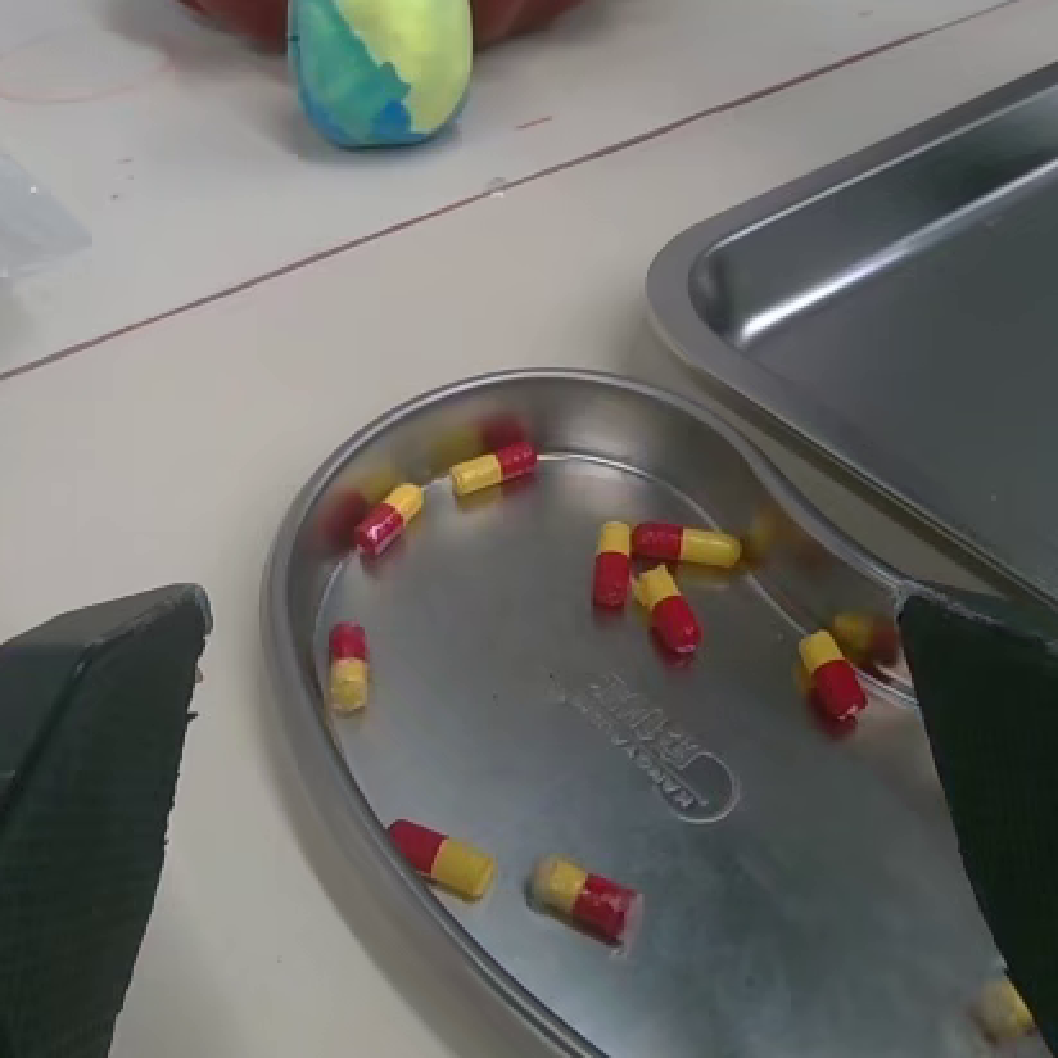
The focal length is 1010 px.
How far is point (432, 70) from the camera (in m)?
0.337
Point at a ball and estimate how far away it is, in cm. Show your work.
Pixel: (378, 42)
Endpoints: (288, 41), (471, 41)
Apparent size = 471 - 288 = 183 px
Real size ≈ 6.2 cm
Distance from the camera = focal length · real size / apparent size = 1010 · 6.2 / 183 = 34.2 cm
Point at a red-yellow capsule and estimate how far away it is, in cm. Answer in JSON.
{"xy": [386, 522], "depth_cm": 22.4}
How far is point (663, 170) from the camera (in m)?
0.344
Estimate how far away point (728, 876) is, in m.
0.171
